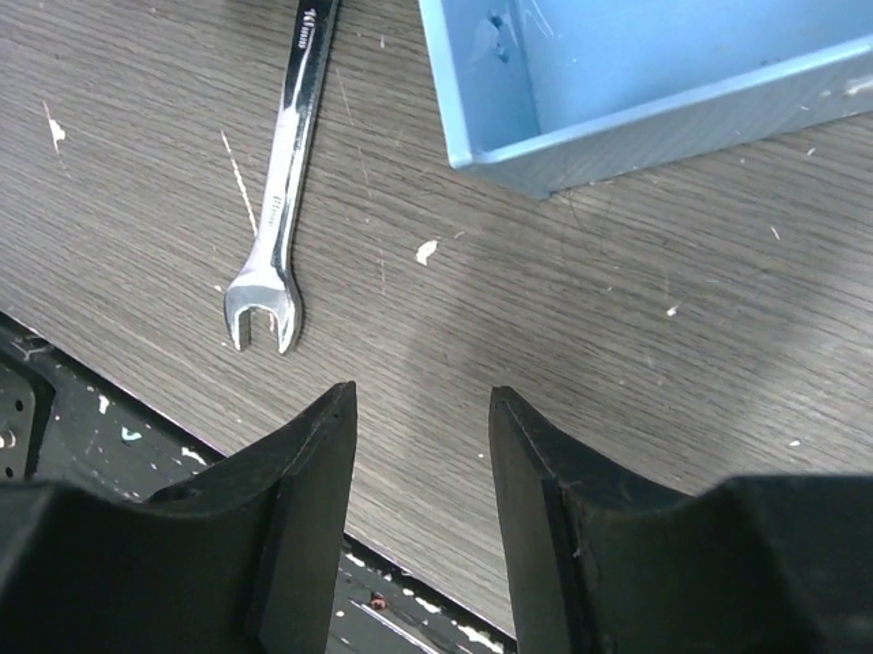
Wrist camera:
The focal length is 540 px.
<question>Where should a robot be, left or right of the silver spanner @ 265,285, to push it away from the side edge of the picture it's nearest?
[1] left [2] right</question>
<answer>1</answer>
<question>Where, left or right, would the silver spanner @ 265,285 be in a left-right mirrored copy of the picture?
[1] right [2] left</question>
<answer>1</answer>
